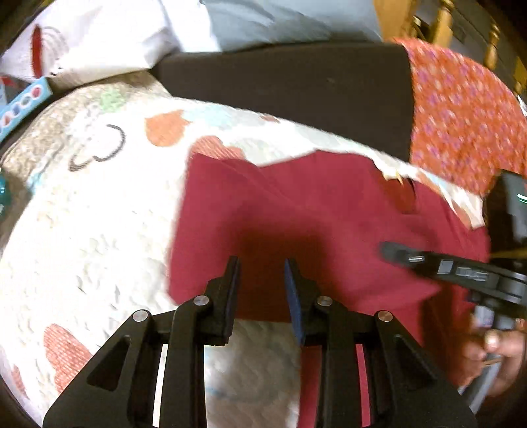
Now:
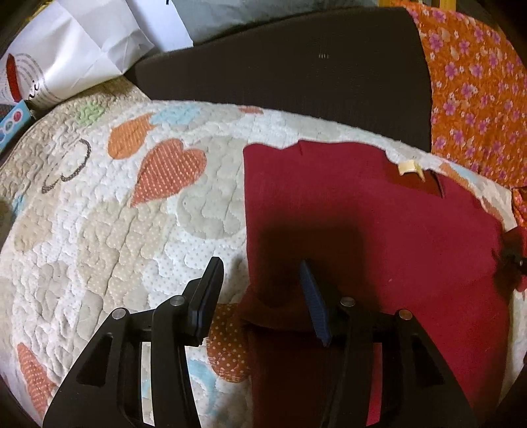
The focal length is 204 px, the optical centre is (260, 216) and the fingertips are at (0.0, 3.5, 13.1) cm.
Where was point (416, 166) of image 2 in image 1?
[397, 174]
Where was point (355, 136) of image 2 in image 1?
[351, 146]
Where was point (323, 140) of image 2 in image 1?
[331, 150]
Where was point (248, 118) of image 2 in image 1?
[269, 125]
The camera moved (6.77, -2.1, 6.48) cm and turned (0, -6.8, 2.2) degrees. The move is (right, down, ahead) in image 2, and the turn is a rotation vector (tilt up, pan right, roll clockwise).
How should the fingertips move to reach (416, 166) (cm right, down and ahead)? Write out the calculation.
Match in image 1: (397, 174)
Lens distortion: too large to triangulate
Depth ≈ 20.0 cm
Right of the camera ≈ 20.0 cm
Down from the camera ≈ -6.4 cm
From the fingertips = (right, down, depth) − fingertips = (20.0, -6.4, 20.0) − (0.0, 3.5, 13.1) = (20.0, -9.9, 6.9) cm
Is that point where the fingertips would close? no
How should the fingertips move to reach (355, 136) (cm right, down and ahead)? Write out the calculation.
Match in image 1: (351, 146)
Lens distortion: significant, but it mostly cancels in the depth
Without the rotation = (351, 146) rotated by (0, 6.8, -2.2) degrees = (379, 137)
Disparity in x = 379 − 355 = 24 px
Pixels from centre = 379 − 260 = 119 px
Depth = (focal length × move right − pixels from centre × move ahead) ÷ disparity = (204 × 6.77 − 119 × 6.48) ÷ 24 = (1381.08 − 771.12) ÷ 24 = 609.96 ÷ 24 = 25.4 cm
Right of the camera ≈ 13.7 cm
Down from the camera ≈ -11.5 cm
From the fingertips = (right, down, depth) − fingertips = (13.7, -11.5, 25.4) − (0.0, 3.5, 13.1) = (13.7, -15.0, 12.3) cm
Is that point where the fingertips would close? no
